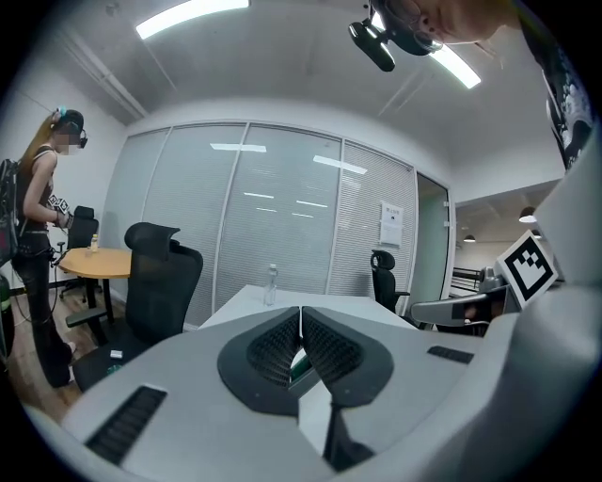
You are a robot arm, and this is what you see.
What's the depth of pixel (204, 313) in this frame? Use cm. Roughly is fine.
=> 120 cm
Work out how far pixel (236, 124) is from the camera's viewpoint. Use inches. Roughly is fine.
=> 51 in
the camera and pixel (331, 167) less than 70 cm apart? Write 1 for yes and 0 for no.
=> 0
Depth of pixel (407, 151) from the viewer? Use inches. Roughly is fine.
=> 61 in
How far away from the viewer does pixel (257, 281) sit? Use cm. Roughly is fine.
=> 127 cm
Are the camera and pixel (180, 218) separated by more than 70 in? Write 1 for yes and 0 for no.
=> 0
